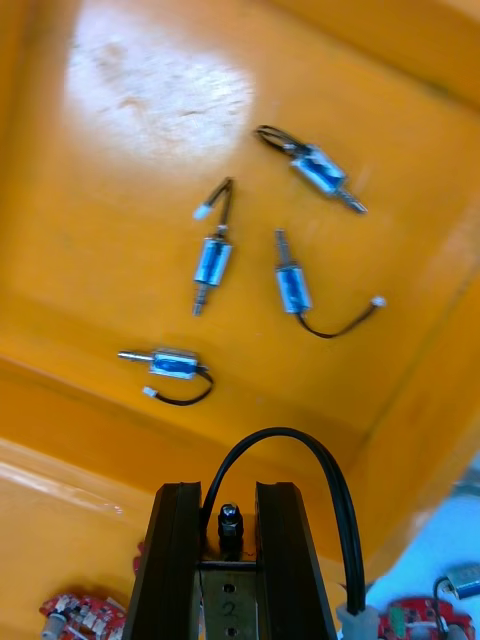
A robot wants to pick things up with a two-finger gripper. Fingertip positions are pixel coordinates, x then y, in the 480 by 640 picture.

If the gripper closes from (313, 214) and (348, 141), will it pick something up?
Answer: Yes

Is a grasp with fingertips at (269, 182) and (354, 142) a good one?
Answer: Yes

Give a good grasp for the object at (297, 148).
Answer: [[295, 193], [337, 143]]

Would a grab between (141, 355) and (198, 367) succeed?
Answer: No

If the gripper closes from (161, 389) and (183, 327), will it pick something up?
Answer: Yes

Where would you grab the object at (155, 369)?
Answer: [[163, 383], [174, 333]]

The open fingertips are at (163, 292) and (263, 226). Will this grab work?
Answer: Yes

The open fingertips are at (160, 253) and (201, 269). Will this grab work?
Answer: No

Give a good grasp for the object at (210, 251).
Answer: [[183, 261], [236, 279]]

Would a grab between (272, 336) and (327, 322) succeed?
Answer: No

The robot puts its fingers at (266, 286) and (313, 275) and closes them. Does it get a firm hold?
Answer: Yes

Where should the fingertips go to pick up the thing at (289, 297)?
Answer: [[258, 275], [316, 262]]

